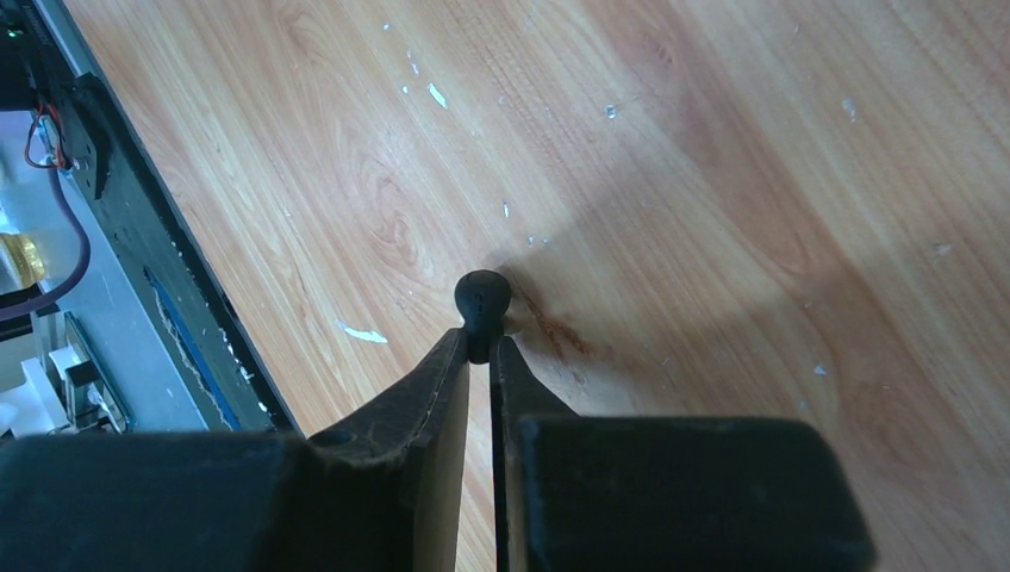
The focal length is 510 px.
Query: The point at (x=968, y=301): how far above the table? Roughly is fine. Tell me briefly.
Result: Measured up from the table, the point at (x=968, y=301) is at 0 cm.
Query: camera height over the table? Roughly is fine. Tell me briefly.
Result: The lens's height over the table is 11 cm.
